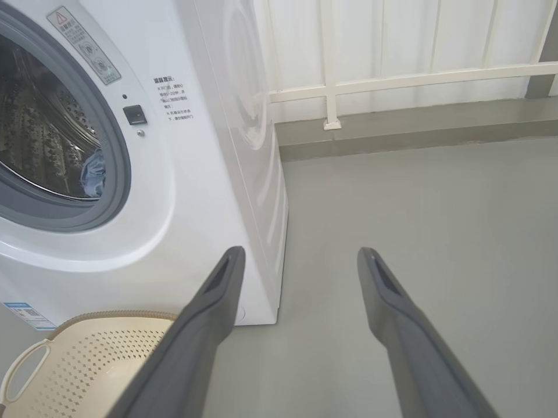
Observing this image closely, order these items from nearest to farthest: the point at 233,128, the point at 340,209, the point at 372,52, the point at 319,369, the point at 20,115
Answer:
the point at 233,128
the point at 319,369
the point at 20,115
the point at 340,209
the point at 372,52

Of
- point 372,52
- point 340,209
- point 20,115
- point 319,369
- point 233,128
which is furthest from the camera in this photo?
point 372,52

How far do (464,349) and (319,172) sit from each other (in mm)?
669

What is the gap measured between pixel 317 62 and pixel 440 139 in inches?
20.16

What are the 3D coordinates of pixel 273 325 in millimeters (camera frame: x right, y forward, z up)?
(-12, 574, -236)

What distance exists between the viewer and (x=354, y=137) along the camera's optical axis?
100.9cm

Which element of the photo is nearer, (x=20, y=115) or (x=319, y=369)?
(x=319, y=369)

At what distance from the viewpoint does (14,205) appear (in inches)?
18.06

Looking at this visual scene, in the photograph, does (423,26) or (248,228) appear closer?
(248,228)

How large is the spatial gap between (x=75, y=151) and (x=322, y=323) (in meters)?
0.609

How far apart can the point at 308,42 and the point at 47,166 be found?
2.767ft

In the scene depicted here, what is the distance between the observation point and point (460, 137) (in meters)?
0.959

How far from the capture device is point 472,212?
2.319 ft

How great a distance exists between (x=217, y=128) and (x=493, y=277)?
60.0 cm

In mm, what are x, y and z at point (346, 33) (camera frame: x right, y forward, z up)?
(230, 958, 601)

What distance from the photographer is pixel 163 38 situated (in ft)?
0.891

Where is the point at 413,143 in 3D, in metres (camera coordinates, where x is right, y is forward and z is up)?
(0.477, 0.993, 0.233)

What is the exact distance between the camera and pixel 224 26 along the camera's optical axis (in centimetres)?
37.5

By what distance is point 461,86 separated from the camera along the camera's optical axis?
1058 millimetres

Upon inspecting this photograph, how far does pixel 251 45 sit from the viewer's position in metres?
0.517

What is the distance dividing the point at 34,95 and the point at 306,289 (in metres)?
0.707

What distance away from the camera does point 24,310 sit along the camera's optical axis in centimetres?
60.2

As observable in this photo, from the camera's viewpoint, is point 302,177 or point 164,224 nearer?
point 164,224
